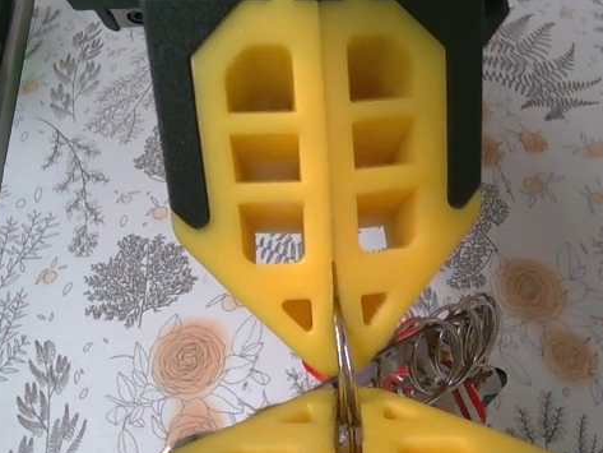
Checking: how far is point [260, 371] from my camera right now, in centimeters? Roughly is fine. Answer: 26 cm, roughly.
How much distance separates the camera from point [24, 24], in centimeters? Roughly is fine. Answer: Estimated at 43 cm.
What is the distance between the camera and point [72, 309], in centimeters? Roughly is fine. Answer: Somewhere near 29 cm.
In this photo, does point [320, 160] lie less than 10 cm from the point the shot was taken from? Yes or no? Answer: Yes
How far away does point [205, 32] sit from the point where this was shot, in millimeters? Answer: It's roughly 76 mm from the lens.
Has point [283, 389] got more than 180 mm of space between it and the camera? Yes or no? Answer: Yes
